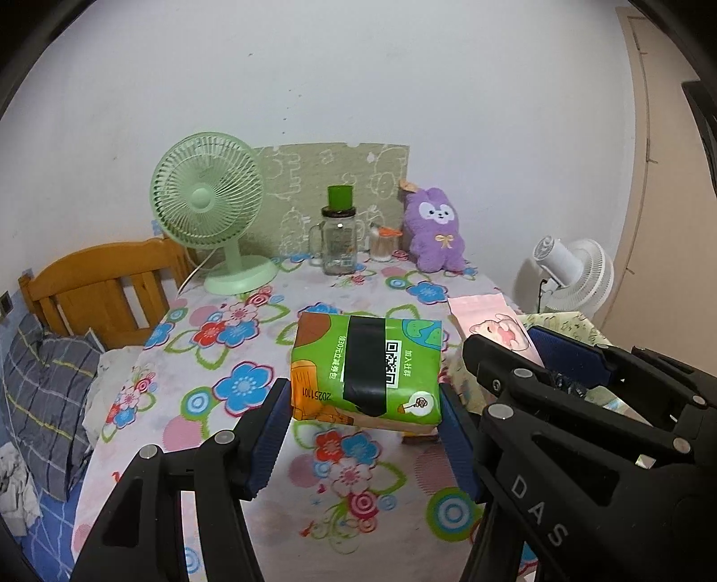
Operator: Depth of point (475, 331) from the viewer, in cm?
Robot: 13.1 cm
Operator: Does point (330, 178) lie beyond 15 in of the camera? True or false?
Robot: True
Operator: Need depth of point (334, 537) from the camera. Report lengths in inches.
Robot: 7.0 in
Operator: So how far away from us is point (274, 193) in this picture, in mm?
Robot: 597 mm
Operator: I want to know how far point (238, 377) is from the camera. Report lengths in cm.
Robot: 33.6 cm
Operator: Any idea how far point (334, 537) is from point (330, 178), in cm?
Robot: 66.9 cm
